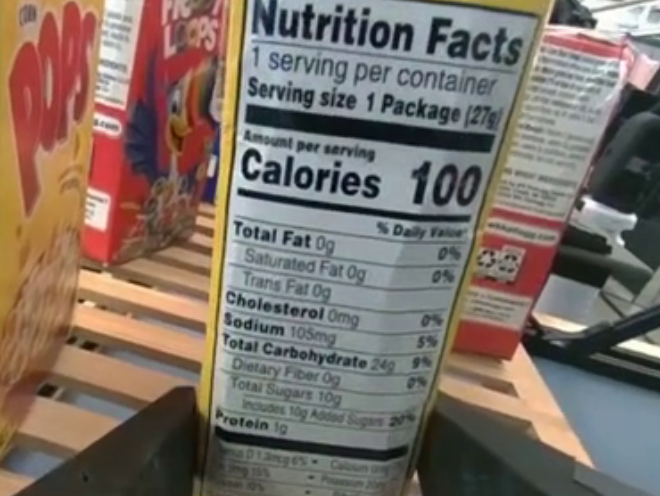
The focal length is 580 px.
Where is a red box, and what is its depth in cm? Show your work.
Pixel: (575, 88)
Edge pixels: (483, 353), (593, 33)
Span in pixels = √((593 - 483)² + (353 - 33)²) = 338 px
True span ≈ 11.9 cm
Depth = focal length · true span / span in pixels = 580 · 11.9 / 338 = 20.4 cm
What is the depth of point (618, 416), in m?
0.614
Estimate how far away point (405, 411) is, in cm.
9.5
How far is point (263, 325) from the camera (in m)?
0.089
